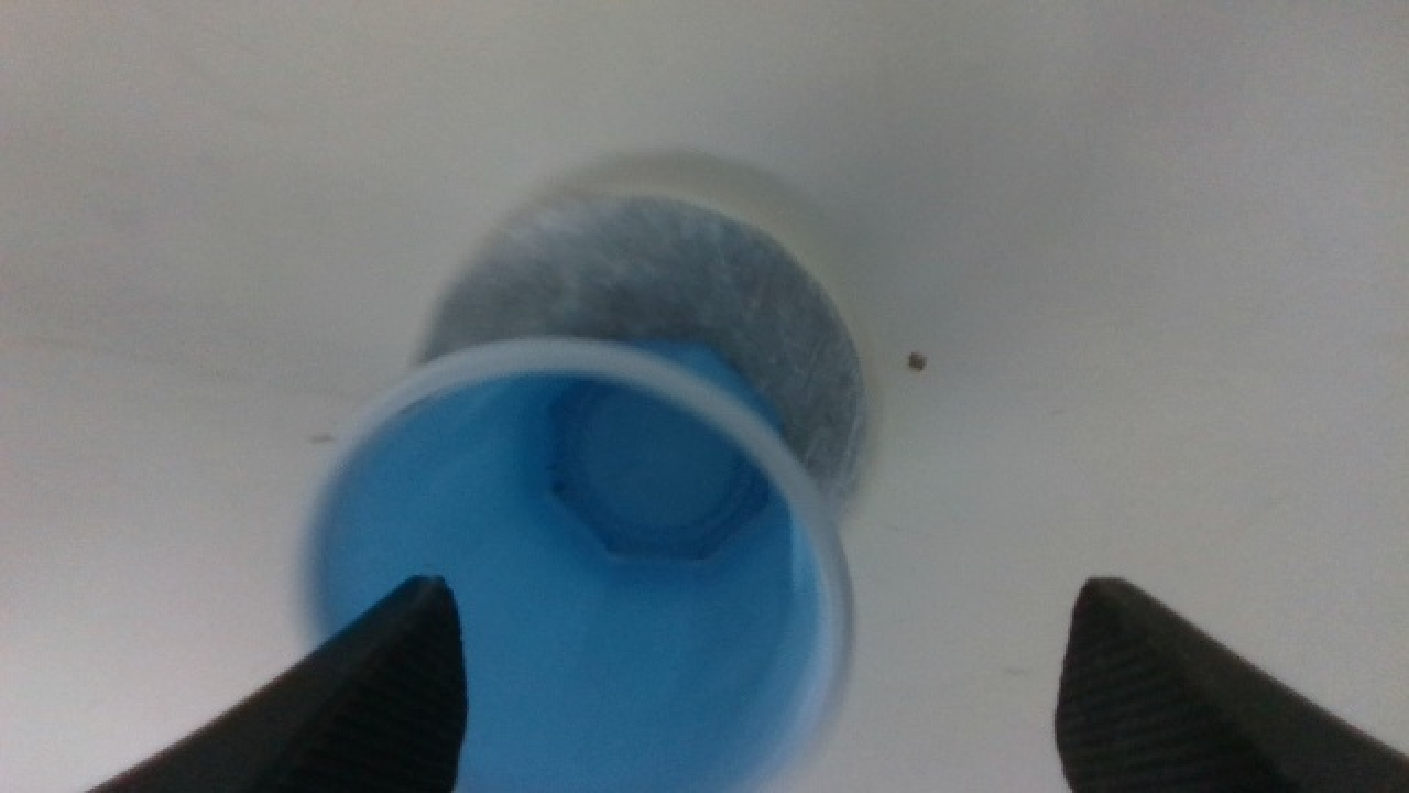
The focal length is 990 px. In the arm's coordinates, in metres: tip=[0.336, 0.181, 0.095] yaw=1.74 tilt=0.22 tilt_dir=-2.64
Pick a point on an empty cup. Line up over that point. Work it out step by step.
Empty cup: pixel (584, 562)
Going straight down, the gripper lands at: (762, 509)
Gap right in the picture ≈ -0.035 m
Gap up in the picture ≈ -0.010 m
Picture right, in the arm's axes = (cos(yaw), sin(yaw)) = (cos(1.74), sin(1.74)) = (-0.168, 0.986)
Picture up, in the arm's axes = (-sin(yaw), cos(yaw)) = (-0.986, -0.168)
Move = gap right × picture right + gap up × picture up = -0.035 × (-0.168, 0.986) + (-0.010) × (-0.986, -0.168) = (0.016, -0.033) m
Target = tip + move = (0.336, 0.181) + (0.016, -0.033) = (0.352, 0.148) m
Distance to move = √(0.016² + (-0.033)²) = 0.037 m
Lined up already (within 0.02 m)? 0.037 ≥ 0.02, so no
